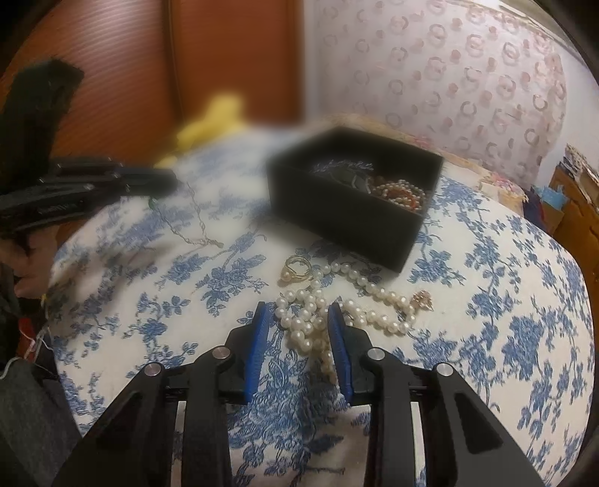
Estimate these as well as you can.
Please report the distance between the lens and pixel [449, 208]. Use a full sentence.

Relative to the camera, pixel [449, 208] sits at a depth of 0.220 metres.

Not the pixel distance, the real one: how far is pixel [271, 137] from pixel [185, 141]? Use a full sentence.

The vector from pixel [271, 137] to pixel [185, 141] has a length of 0.318 metres.

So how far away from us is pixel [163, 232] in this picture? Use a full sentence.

The scene depth at pixel [163, 232] is 0.210 metres.

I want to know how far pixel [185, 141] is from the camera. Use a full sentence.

Seen from the camera, pixel [185, 141] lies at a depth of 0.524 metres.

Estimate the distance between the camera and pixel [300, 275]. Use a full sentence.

By my estimate, pixel [300, 275] is 0.169 metres from the camera.

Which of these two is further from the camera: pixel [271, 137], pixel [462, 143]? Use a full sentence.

Of pixel [271, 137] and pixel [462, 143], the one with the larger depth is pixel [462, 143].

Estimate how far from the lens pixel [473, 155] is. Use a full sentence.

From where the picture was taken, pixel [473, 155] is about 1.417 metres away.

